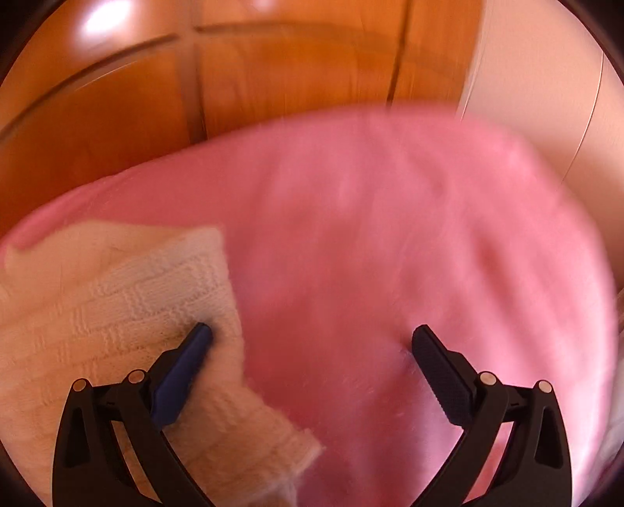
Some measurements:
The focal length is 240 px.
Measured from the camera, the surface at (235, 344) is 99 mm away.
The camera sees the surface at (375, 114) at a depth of 282 mm.
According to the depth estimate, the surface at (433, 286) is 120 mm from the camera.
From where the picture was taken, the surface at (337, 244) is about 134 mm away.
